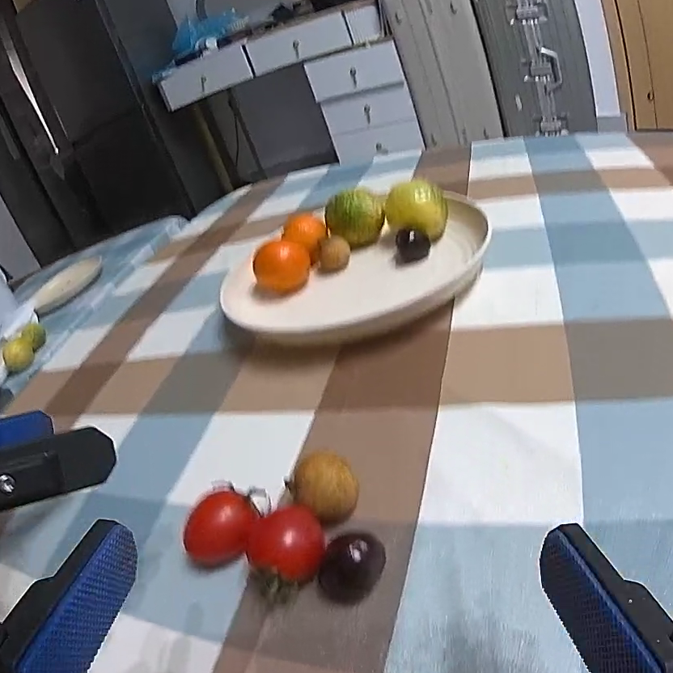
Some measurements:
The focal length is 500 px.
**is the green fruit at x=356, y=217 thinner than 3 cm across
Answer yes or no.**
No.

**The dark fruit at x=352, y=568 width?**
Approx. 2.1 cm.

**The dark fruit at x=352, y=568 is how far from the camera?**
Approx. 16.1 cm.

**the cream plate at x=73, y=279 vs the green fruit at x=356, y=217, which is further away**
The cream plate.

